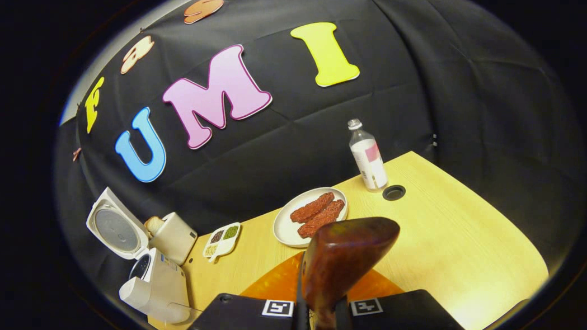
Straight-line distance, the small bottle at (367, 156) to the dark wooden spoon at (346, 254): 34 cm.
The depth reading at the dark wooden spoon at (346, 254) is 5 cm.
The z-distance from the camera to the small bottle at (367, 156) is 36 cm.
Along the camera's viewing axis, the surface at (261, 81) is 53 cm out.
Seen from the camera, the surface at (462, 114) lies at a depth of 41 cm.
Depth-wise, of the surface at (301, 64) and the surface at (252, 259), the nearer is the surface at (252, 259).
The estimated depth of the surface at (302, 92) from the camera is 54 cm.
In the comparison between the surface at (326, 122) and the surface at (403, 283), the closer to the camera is the surface at (403, 283).
